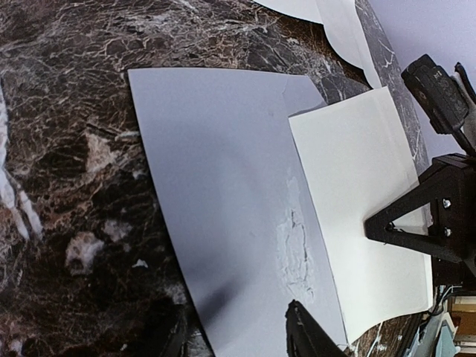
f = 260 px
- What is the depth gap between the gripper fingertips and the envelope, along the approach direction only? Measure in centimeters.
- about 3.9 cm
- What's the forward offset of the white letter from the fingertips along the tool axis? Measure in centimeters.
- about 8.0 cm
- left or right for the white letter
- right
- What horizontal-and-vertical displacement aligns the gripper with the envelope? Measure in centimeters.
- 1.0 cm left, then 3.5 cm up
